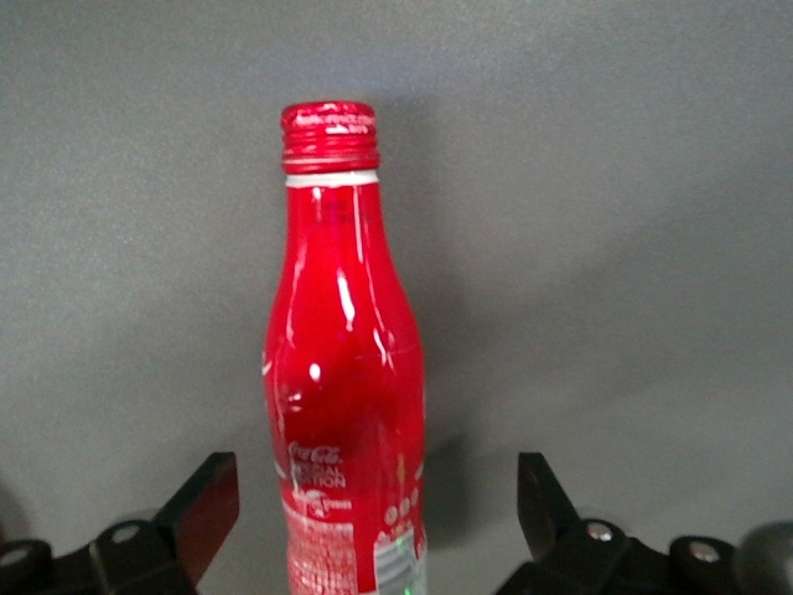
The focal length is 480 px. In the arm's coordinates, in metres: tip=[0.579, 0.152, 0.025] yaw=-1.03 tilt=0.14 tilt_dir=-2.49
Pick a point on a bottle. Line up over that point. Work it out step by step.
Bottle: at (342, 360)
Where the gripper would land: (372, 462)
Gap right in the picture ≈ -0.005 m
Gap up in the picture ≈ 0.043 m
Picture right, in the arm's axes = (cos(yaw), sin(yaw)) = (cos(-1.03), sin(-1.03)) = (0.515, -0.857)
Picture up, in the arm's axes = (-sin(yaw), cos(yaw)) = (0.857, 0.515)
Move = gap right × picture right + gap up × picture up = -0.005 × (0.515, -0.857) + 0.043 × (0.857, 0.515) = (0.034, 0.026) m
New position = tip + move = (0.579, 0.152) + (0.034, 0.026) = (0.613, 0.178) m
Distance to move = √(0.034² + 0.026²) = 0.043 m
Lined up before the move (within 0.02 m)? 0.043 ≥ 0.02, so no
